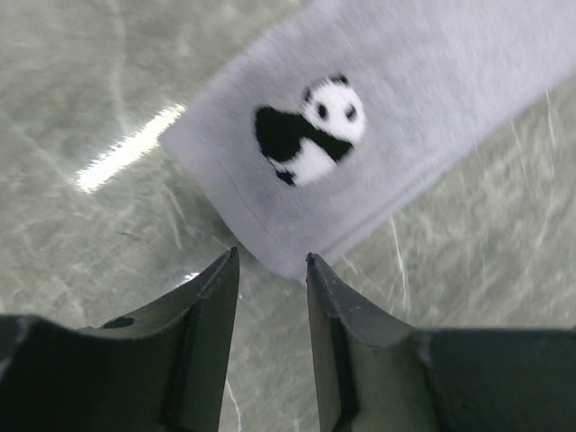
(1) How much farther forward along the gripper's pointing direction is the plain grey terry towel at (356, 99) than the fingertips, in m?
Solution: About 0.108m.
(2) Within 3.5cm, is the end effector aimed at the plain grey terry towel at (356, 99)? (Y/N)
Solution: N.
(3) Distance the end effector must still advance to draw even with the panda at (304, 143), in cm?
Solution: About 8.2cm.
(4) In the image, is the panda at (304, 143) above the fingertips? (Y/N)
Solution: Y.
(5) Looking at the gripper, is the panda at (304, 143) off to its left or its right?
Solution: Right.
